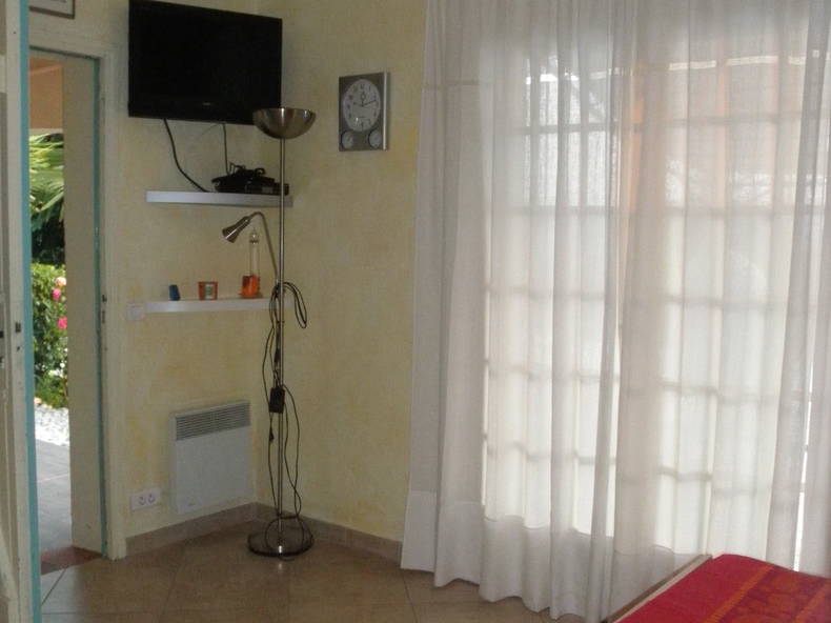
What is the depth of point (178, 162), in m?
3.83
